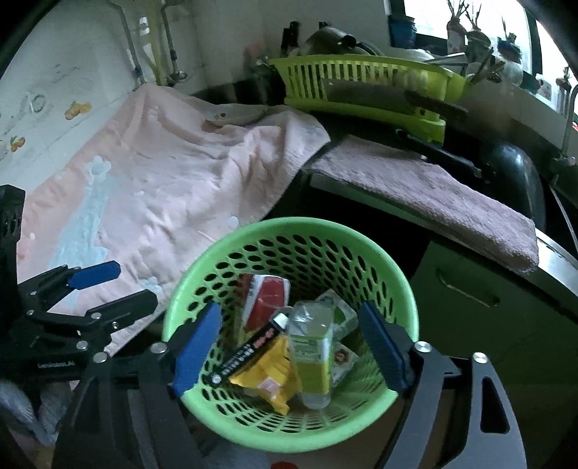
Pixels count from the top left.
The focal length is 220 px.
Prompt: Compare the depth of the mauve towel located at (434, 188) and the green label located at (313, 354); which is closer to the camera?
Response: The green label

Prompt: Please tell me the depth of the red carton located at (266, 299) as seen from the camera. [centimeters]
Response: 26.8 cm

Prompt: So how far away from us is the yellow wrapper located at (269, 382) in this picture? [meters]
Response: 0.212 m

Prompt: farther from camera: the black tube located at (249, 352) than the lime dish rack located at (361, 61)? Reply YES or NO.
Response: NO

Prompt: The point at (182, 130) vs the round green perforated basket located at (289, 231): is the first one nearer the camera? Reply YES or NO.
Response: NO

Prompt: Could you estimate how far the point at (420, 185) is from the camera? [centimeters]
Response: 26.2 cm

